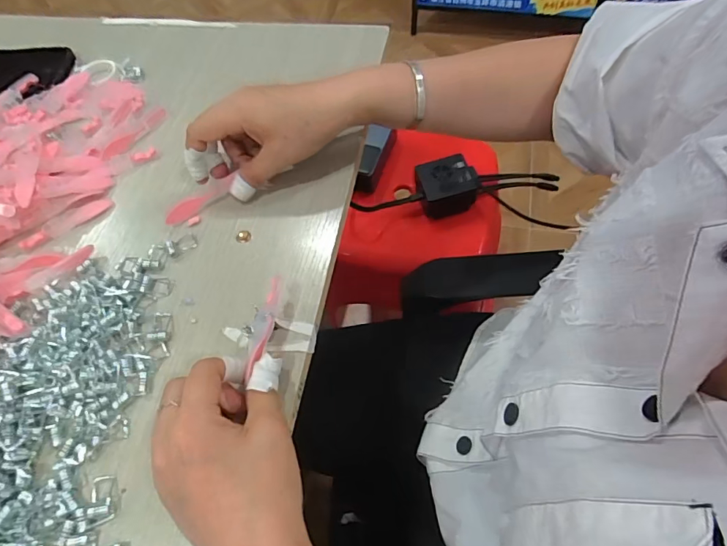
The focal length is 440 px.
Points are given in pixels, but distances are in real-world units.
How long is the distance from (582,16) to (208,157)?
163.4cm

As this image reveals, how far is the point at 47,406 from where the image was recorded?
29.6cm

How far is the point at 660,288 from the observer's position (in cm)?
23.3

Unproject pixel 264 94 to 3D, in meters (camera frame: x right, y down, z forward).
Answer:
(-0.072, -0.130, 0.324)

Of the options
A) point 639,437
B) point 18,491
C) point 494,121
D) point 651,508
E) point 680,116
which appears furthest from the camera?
point 494,121

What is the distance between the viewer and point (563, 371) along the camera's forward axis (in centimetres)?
25.5

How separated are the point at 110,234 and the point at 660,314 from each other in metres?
0.39

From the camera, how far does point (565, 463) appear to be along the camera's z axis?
8.67 inches

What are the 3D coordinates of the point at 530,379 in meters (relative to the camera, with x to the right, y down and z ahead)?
(0.104, 0.066, 0.276)

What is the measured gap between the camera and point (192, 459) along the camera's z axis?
0.726 feet

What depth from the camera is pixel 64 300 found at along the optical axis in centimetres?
33.4

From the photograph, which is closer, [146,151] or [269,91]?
[269,91]

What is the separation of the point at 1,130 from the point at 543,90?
1.650 feet

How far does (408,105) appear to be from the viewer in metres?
0.35

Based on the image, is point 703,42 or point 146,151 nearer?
point 703,42

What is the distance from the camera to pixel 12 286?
344 mm

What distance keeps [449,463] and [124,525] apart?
0.754 ft

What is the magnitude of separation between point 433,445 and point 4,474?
0.29 metres

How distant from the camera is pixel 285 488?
0.23m

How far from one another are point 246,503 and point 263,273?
0.548 feet

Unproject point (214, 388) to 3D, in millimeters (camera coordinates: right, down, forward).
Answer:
(-83, 64, 248)

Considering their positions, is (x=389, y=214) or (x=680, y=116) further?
(x=389, y=214)

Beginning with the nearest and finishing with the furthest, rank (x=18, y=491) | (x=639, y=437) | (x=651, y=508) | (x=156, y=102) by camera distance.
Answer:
(x=651, y=508) → (x=639, y=437) → (x=18, y=491) → (x=156, y=102)
